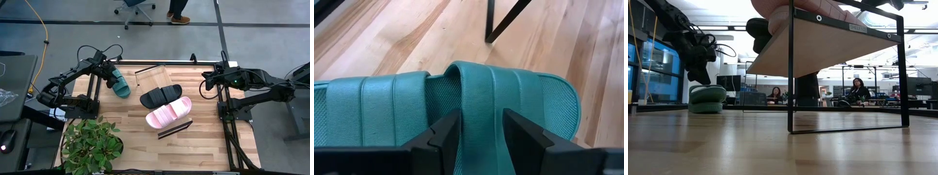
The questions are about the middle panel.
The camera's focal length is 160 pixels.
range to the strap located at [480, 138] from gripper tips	1.6 cm
